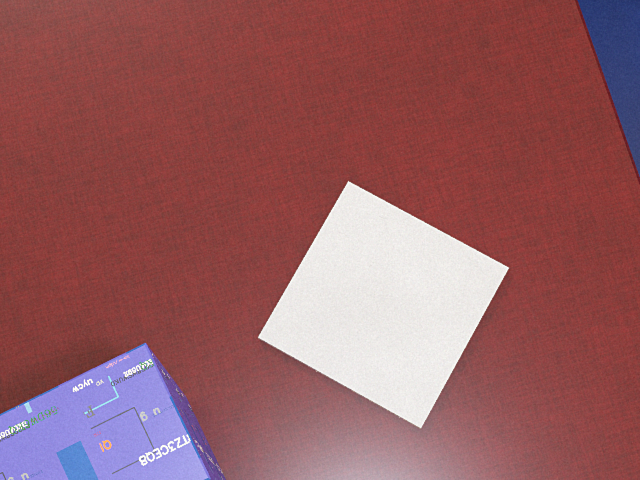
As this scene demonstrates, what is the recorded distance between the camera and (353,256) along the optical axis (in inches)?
31.21

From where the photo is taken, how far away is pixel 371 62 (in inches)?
32.34

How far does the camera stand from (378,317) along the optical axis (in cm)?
78.5

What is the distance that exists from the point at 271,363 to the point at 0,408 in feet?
0.45

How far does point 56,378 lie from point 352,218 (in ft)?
0.56

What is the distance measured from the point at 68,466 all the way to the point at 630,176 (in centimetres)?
34.7

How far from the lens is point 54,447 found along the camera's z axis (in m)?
0.61

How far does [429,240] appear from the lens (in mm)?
794

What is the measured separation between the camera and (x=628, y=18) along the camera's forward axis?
4.805 feet

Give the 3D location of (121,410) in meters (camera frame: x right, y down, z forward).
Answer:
(-0.078, 0.067, 0.613)

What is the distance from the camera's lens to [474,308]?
78.6 centimetres

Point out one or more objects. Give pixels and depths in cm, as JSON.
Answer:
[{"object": "tile", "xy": [383, 304], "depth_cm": 78.7}]

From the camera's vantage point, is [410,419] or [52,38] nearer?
[410,419]

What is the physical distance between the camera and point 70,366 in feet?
2.58

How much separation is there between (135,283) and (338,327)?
107mm

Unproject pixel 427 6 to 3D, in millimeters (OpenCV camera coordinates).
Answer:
(57, -124, 828)
